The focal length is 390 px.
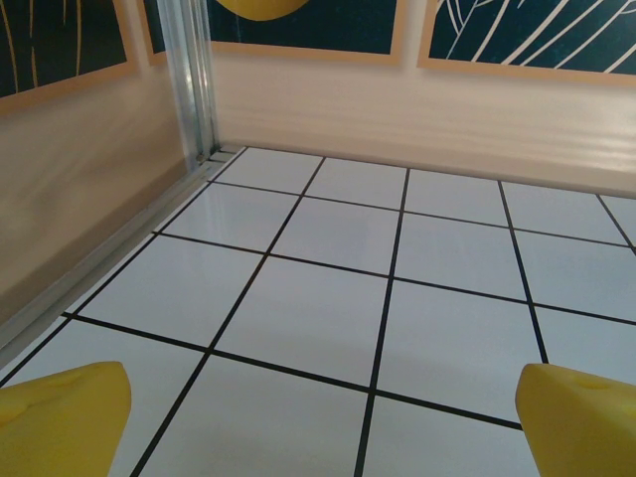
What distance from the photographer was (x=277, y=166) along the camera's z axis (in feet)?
1.472

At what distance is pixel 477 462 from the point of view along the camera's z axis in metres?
0.188

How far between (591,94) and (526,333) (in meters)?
0.291

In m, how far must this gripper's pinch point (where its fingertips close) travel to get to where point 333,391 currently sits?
0.134

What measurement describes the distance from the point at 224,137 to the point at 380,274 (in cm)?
33.1

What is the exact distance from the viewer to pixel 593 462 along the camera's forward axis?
7.0 centimetres

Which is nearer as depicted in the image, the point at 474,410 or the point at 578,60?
the point at 474,410

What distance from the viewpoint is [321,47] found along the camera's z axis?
0.442 m

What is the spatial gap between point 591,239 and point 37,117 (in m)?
0.478

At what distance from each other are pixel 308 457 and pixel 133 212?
1.124ft

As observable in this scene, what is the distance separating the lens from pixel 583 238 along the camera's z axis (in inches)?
13.68

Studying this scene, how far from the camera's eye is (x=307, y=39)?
44.2cm

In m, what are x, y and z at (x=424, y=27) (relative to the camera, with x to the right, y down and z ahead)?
(0.113, -0.223, 0.407)

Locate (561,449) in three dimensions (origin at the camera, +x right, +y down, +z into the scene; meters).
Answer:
(0.050, 0.042, 0.079)

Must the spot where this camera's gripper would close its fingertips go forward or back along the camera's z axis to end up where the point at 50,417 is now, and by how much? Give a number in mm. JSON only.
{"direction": "back", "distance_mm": 26}

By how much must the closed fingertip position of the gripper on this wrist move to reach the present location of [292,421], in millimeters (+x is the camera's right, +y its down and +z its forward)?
(-14, 59, 109)

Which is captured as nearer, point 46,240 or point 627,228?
point 46,240

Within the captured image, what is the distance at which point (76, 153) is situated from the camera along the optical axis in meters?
0.350

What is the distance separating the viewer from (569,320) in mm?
266

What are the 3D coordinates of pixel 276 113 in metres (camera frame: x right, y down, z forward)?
(-0.050, -0.160, 0.493)

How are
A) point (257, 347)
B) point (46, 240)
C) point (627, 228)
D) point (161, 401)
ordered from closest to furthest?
1. point (161, 401)
2. point (257, 347)
3. point (46, 240)
4. point (627, 228)

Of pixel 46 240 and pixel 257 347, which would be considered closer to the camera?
pixel 257 347

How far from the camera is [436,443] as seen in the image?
195 millimetres

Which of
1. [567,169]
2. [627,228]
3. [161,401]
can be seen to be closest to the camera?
[161,401]

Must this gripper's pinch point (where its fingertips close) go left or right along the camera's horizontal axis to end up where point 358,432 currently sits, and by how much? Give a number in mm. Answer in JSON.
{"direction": "right", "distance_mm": 20}

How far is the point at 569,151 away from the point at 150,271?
44.0 cm

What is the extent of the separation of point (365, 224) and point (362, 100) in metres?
0.180
